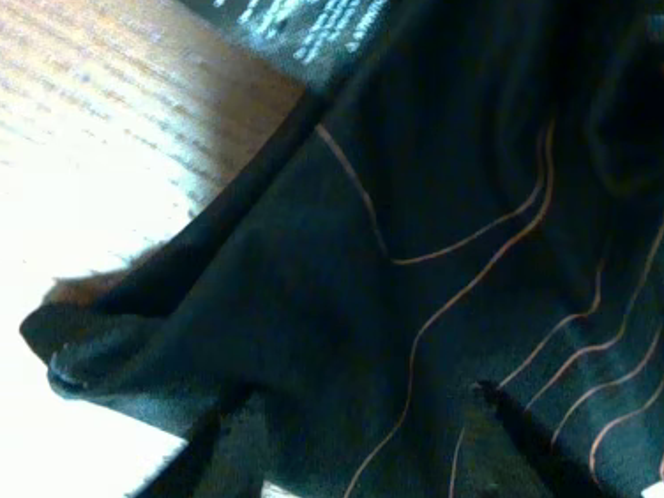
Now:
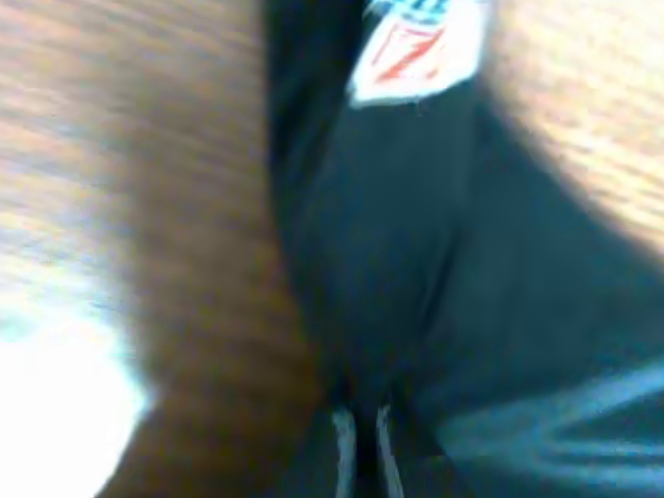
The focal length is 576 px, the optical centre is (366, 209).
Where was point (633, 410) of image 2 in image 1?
out of view
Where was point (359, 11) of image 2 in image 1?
out of view
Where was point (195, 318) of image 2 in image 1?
out of view
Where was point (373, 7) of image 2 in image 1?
out of view
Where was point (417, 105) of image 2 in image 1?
out of view
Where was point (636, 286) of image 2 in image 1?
out of view
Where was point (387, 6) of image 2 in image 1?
out of view
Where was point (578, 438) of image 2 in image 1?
out of view
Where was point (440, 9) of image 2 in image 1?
out of view
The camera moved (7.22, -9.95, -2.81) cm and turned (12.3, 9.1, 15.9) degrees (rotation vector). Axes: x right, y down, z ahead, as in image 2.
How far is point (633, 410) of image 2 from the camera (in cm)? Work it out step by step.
In image 1: out of view, so can't triangulate
Depth ≈ 16.9 cm
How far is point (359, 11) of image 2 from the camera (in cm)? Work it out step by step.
In image 1: out of view, so can't triangulate
Depth ≈ 15.0 cm
